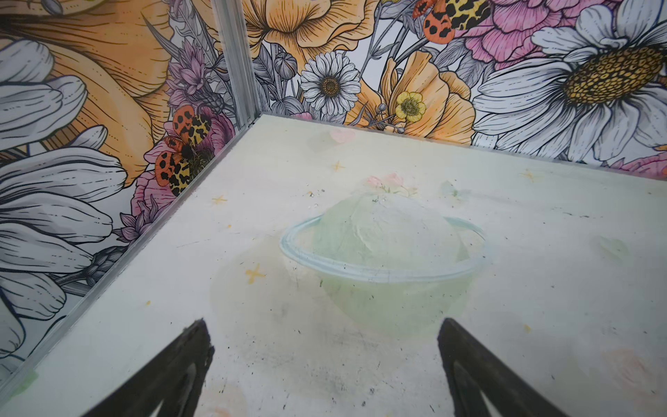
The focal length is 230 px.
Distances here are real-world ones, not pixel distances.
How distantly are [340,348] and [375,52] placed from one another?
444 mm

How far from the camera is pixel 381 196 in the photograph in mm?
363

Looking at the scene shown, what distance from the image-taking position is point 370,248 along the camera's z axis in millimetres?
302

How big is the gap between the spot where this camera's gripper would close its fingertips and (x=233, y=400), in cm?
17.1

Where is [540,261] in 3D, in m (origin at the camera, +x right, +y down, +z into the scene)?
(0.268, 0.072, 0.292)

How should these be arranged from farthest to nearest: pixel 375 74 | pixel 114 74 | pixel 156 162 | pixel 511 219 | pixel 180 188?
pixel 375 74, pixel 180 188, pixel 156 162, pixel 511 219, pixel 114 74

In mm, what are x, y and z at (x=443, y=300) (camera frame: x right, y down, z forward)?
(130, 103, 259)

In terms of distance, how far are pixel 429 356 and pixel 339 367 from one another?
8.8cm

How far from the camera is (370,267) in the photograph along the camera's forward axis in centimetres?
28.4

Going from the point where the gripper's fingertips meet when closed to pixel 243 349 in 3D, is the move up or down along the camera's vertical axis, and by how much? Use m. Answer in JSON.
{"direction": "down", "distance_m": 0.083}

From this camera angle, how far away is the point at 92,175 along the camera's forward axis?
0.285 metres

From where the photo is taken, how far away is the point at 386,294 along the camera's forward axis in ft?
0.859

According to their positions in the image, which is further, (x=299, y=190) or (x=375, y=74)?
(x=375, y=74)

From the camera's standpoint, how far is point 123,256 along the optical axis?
340 mm

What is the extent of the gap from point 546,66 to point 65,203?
2.258ft

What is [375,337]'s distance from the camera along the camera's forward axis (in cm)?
23.4

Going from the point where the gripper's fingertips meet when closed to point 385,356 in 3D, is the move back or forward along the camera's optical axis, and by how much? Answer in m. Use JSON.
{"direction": "forward", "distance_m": 0.129}

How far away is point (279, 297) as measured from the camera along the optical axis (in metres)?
0.258

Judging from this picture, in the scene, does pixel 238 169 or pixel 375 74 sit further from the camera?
pixel 375 74

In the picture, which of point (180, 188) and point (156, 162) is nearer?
point (156, 162)

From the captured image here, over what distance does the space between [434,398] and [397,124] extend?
1.445ft

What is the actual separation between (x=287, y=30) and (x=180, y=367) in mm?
512

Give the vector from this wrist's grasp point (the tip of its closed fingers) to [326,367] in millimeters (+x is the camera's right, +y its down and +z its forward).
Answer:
(1, 94, 123)

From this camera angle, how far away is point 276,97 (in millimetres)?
544

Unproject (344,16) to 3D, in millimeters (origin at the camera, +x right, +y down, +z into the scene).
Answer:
(33, -298, 408)

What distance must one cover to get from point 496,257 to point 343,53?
1.326 ft

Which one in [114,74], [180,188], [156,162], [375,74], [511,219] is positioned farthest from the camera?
[375,74]
